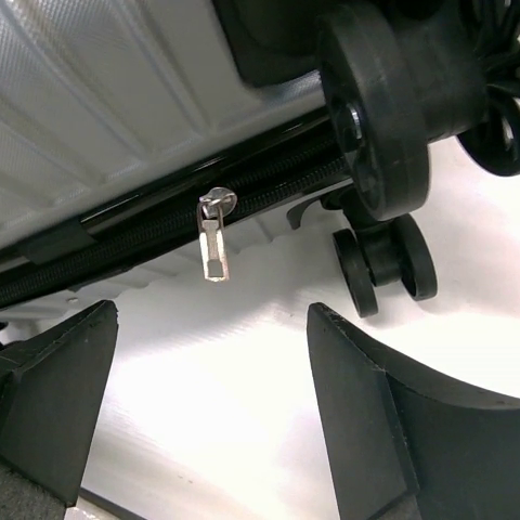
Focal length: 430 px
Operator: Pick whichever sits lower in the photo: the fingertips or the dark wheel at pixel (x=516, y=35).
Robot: The fingertips.
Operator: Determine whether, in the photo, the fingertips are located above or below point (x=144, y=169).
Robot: Below.
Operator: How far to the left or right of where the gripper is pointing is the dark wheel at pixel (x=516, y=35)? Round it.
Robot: 3 in to the right.
